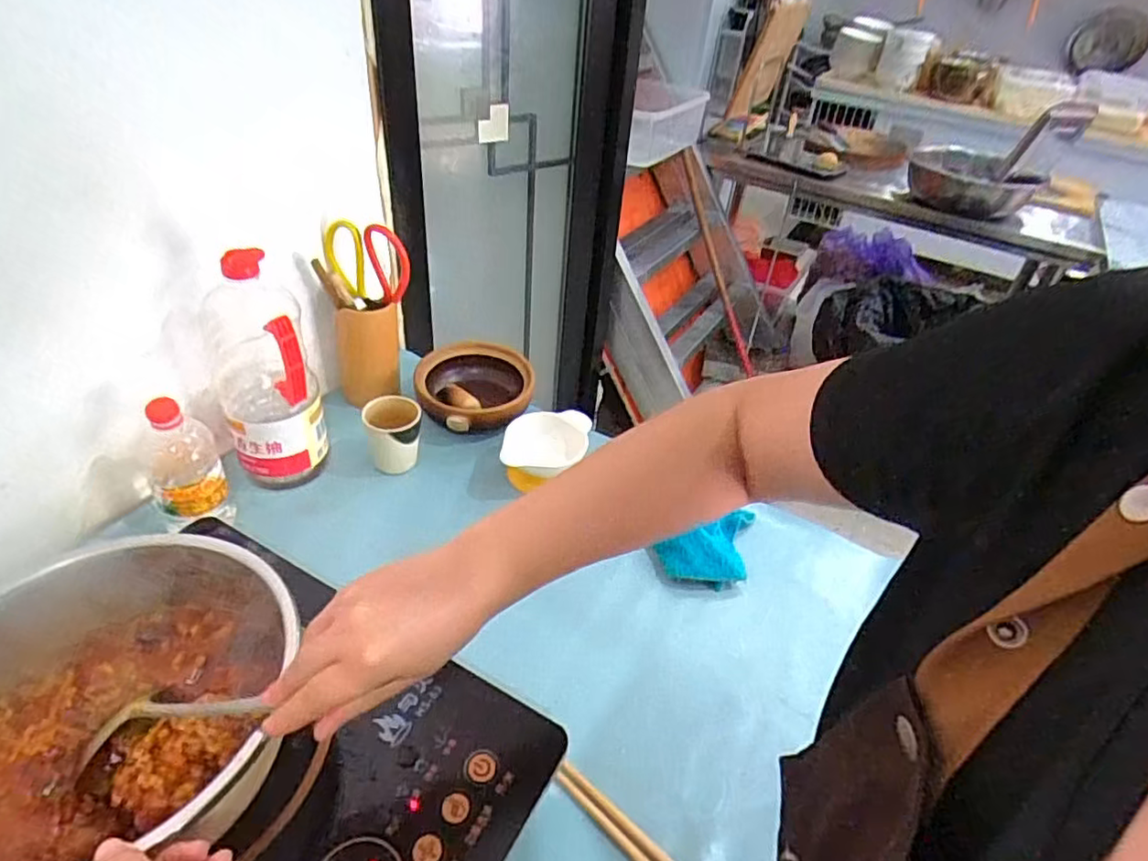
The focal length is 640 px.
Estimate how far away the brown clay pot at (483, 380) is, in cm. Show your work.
Edge pixels: (413, 386), (534, 386)
Actual span ~ 17.2 cm
Apparent span = 534 - 413 = 121 px
Depth = focal length * actual span / apparent span = 640 * 17.2 / 121 = 91.0 cm
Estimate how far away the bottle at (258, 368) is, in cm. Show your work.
Edge pixels: (232, 249), (291, 487)
Actual span ~ 27.7 cm
Apparent span = sqrt((291 - 232)**2 + (487 - 249)**2) = 245 px
Depth = focal length * actual span / apparent span = 640 * 27.7 / 245 = 72.4 cm
